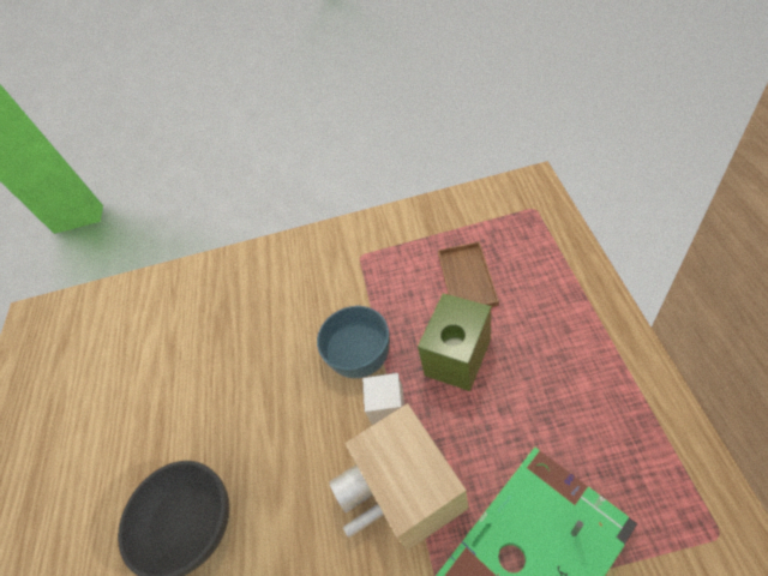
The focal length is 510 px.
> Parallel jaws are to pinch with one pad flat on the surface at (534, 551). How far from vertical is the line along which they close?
0°
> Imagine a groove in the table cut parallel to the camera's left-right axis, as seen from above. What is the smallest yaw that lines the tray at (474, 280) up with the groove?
83°
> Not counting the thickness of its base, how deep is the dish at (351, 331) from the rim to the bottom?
1 inch
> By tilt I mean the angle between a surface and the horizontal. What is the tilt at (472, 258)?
0°
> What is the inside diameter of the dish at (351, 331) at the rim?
3 inches
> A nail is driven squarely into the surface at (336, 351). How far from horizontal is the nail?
90°
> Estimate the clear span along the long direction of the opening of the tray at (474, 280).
4 inches
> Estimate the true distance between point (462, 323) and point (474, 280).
5 inches
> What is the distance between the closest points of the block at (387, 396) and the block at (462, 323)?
1 inch
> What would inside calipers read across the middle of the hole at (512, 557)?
1 inch
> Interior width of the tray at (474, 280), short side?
2 inches
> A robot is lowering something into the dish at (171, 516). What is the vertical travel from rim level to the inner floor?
1 inch
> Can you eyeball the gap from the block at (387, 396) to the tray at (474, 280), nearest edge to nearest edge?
4 inches
